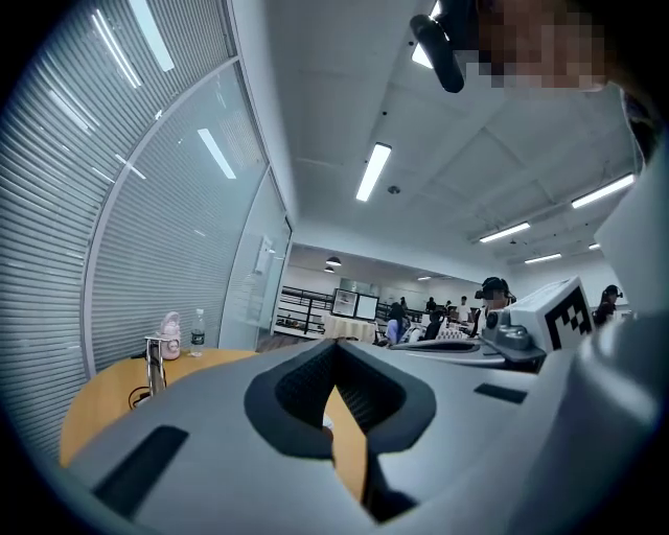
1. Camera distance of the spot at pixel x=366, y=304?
2.67 m.
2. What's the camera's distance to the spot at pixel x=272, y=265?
2.47 m.
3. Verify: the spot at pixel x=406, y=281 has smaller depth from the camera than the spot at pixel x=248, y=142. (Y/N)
N.
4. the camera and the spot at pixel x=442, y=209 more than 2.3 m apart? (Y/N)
Y.
